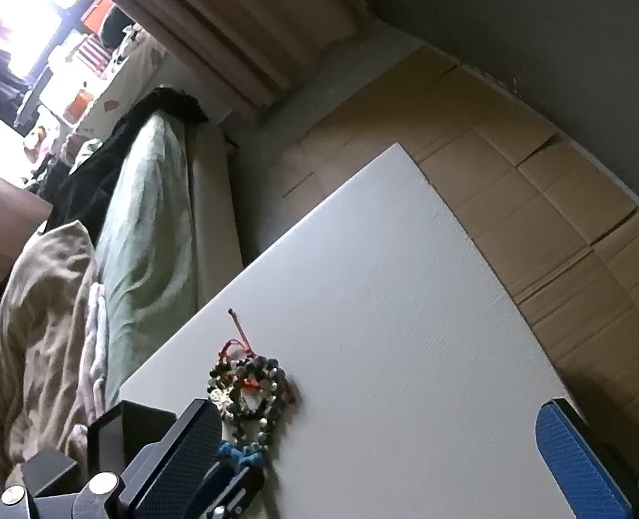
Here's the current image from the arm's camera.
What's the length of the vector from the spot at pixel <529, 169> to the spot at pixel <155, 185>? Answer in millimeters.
834
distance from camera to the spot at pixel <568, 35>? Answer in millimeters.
411
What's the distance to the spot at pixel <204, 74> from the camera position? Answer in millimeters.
1305
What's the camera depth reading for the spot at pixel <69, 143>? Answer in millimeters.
1426
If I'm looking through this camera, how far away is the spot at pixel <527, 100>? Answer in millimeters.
722
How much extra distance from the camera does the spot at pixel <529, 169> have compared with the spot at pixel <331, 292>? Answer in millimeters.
415
